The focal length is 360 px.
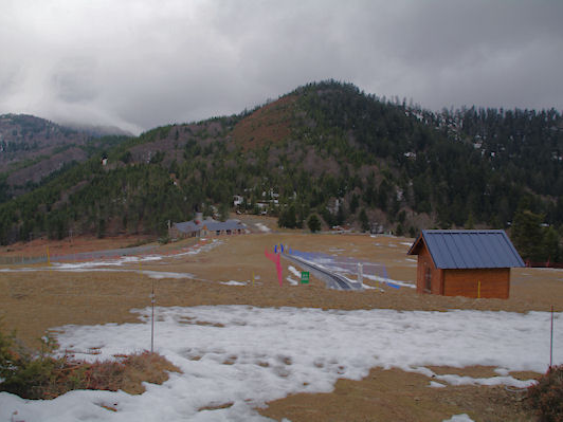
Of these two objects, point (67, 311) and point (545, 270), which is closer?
point (67, 311)

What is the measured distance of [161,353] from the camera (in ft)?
28.4

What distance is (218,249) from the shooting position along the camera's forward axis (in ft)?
215

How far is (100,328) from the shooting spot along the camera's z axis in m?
11.3

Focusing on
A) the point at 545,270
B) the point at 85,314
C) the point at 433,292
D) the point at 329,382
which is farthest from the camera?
the point at 545,270

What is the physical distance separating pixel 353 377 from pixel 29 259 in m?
59.7

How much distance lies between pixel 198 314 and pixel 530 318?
12.9 m

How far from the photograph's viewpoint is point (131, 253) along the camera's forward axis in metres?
63.7

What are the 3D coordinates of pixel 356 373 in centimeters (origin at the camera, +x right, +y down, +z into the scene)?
(172, 376, 836)

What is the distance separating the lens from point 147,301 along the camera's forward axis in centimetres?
1558

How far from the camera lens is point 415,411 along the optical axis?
20.6 feet

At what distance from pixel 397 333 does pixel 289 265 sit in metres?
30.3

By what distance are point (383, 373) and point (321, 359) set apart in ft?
5.20

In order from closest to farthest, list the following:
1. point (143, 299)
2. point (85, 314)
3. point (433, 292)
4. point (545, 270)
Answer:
1. point (85, 314)
2. point (143, 299)
3. point (433, 292)
4. point (545, 270)

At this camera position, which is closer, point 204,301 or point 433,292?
point 204,301

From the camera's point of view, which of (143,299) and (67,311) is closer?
(67,311)

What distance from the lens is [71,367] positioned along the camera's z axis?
21.3 feet

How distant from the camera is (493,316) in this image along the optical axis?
1428 centimetres

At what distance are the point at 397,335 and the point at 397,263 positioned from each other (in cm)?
3958

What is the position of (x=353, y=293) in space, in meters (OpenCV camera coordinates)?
(3.84, 4.39, 19.22)

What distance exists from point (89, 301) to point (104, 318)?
10.1ft

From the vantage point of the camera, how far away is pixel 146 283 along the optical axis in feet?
67.1

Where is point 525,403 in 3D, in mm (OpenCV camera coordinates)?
(4373, 3461, 6495)
